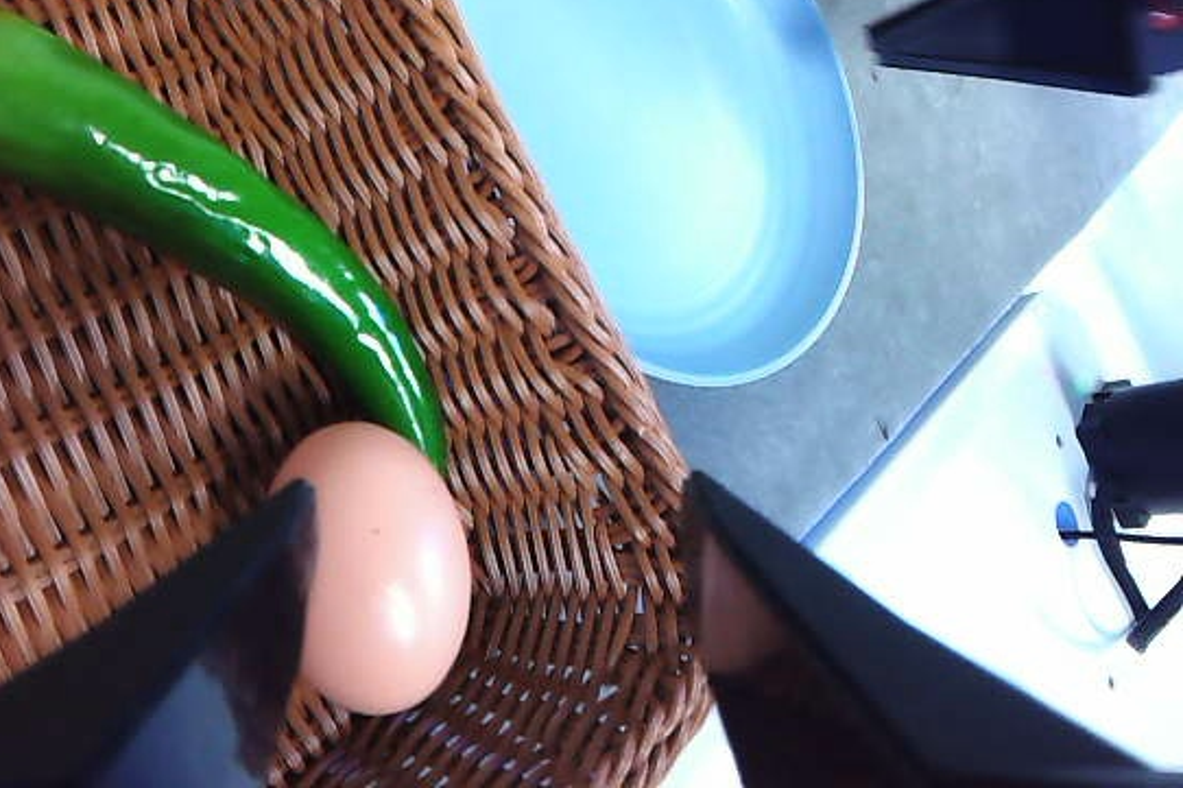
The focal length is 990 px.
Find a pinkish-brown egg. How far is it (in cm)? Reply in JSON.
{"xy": [389, 581], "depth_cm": 20.2}
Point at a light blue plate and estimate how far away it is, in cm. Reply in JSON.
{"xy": [647, 25], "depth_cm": 37.0}
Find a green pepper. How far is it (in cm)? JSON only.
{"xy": [1, 90], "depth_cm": 18.7}
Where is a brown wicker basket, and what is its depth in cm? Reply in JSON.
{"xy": [108, 407], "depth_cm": 21.7}
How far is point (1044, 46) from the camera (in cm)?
33.1
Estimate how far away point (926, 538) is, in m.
0.39
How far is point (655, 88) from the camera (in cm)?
36.4
